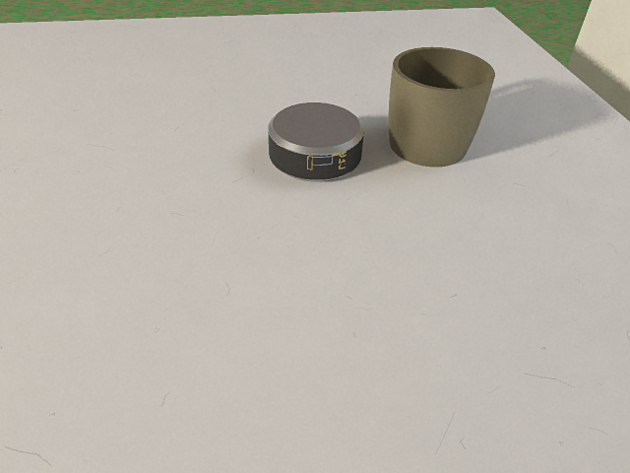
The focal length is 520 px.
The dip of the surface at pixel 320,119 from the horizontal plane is 0°.
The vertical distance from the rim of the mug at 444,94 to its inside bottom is 75 mm.
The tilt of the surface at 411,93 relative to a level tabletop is 89°.
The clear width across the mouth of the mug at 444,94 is 79 mm.
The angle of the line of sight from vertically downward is 48°.
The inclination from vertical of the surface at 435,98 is 0°.
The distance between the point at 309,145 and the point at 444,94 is 116 mm.
